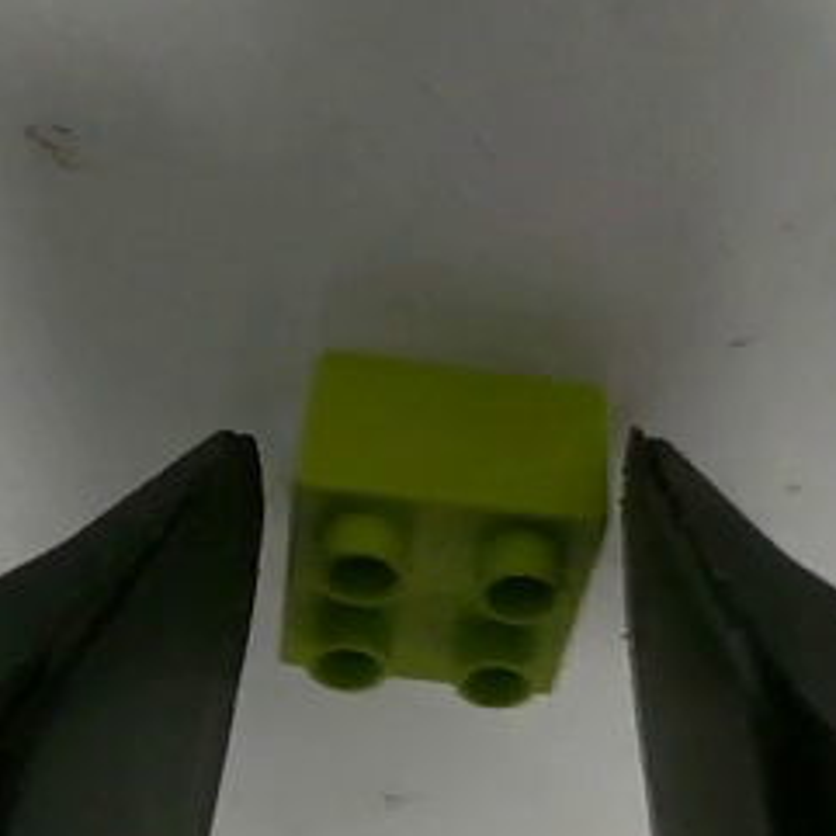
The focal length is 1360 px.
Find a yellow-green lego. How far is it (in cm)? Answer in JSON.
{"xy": [452, 490], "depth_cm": 13.4}
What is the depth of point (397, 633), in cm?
14.7
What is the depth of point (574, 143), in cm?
12.6
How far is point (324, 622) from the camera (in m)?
0.145
